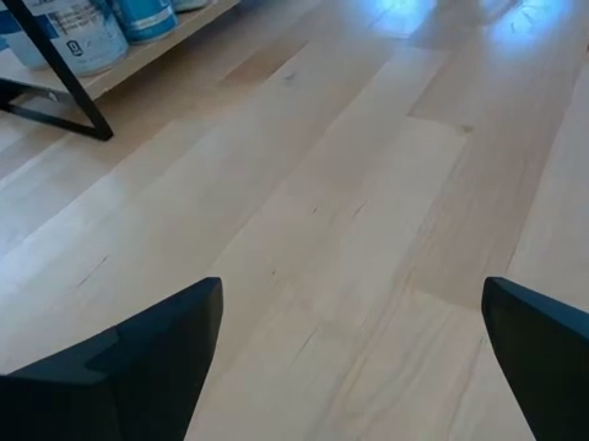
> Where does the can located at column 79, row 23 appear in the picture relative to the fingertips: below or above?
Above.
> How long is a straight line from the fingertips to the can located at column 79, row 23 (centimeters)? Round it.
Roughly 31 cm.
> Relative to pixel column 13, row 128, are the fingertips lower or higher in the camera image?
Lower.
